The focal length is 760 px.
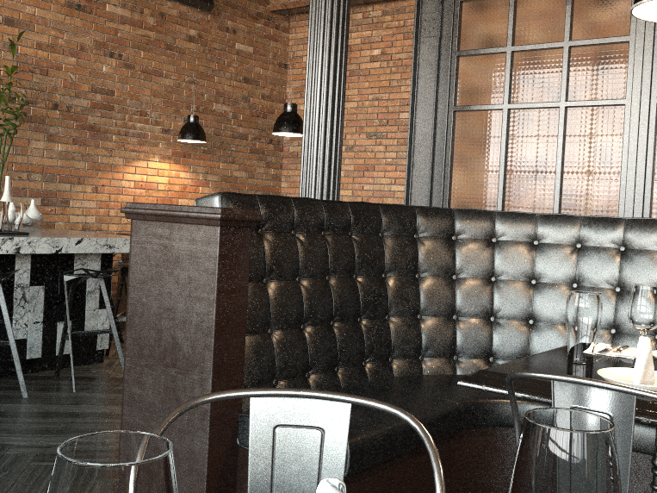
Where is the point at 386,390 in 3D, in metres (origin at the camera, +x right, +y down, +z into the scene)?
(0.21, 0.53, 2.84)

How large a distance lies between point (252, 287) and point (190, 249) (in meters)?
0.28

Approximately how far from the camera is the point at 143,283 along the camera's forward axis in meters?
2.57

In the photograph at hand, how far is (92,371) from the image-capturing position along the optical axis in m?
5.18

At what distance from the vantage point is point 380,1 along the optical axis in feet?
27.8

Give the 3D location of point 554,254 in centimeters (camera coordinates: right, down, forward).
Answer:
(98, 4, 329)

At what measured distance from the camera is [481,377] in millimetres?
2035

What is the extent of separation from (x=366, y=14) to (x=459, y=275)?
5.95m

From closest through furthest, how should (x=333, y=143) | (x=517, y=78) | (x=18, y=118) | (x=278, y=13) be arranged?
(x=333, y=143) < (x=517, y=78) < (x=18, y=118) < (x=278, y=13)

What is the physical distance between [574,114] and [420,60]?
0.97 metres

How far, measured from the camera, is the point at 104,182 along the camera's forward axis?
741 centimetres

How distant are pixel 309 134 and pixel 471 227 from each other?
911mm

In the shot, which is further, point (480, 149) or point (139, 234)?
point (480, 149)

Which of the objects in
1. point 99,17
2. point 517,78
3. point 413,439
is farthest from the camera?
point 99,17

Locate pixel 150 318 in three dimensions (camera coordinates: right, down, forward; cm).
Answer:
(-59, 24, 255)

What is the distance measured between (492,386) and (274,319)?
0.92 metres

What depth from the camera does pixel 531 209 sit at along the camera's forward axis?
390 cm

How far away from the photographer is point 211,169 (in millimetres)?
8476

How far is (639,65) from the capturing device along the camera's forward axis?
11.6 ft

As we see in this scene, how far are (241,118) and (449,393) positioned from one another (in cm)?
643

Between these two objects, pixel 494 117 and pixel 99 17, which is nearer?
pixel 494 117

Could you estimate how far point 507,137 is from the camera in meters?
3.99

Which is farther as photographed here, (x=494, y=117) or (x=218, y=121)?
(x=218, y=121)
